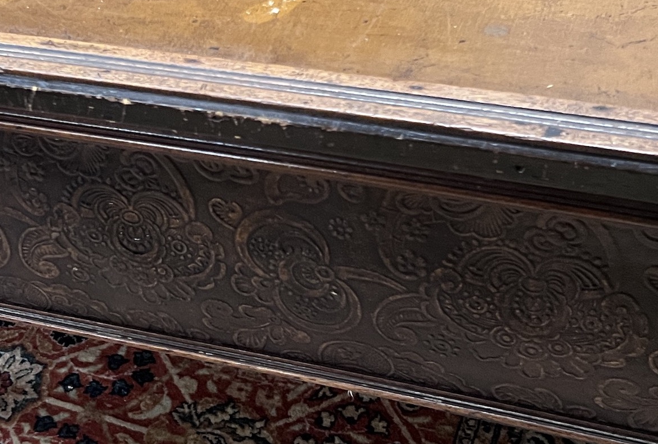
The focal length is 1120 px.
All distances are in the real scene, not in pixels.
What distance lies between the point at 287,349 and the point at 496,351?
23cm

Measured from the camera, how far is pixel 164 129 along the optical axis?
103 centimetres

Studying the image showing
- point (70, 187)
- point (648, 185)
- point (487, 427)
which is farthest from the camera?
point (487, 427)

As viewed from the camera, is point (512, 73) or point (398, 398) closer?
point (512, 73)

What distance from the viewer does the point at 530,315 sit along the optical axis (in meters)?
1.09

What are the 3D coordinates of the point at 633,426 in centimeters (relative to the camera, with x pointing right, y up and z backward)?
(30, -20, -115)

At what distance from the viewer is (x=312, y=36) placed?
1062mm

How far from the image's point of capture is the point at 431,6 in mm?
1095

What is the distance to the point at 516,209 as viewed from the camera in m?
1.00

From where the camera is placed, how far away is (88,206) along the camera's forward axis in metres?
1.16

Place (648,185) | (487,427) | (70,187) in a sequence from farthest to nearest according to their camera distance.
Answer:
1. (487,427)
2. (70,187)
3. (648,185)

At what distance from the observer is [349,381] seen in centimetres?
122

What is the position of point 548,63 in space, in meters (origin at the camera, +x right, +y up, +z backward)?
(0.19, 0.14, -1.01)

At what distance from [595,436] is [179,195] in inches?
18.9

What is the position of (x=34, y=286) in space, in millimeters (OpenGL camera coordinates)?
(-343, -76, -1286)

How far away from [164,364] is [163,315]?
401 mm

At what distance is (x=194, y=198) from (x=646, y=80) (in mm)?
431

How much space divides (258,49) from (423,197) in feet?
0.68

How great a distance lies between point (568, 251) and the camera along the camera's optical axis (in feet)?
3.35

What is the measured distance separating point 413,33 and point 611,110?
8.1 inches

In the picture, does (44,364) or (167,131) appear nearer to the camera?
(167,131)

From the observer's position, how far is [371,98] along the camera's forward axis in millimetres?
977
